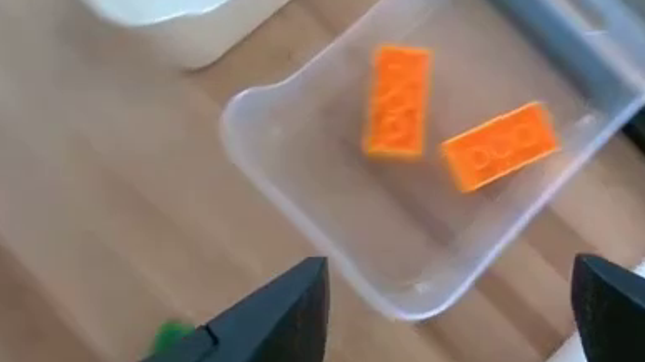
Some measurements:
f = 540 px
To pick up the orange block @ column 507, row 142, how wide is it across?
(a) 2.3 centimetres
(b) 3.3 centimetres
(b)
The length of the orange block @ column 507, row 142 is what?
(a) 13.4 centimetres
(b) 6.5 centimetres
(b)
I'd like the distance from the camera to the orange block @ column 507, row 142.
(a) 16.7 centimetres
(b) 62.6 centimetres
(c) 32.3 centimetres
(c)
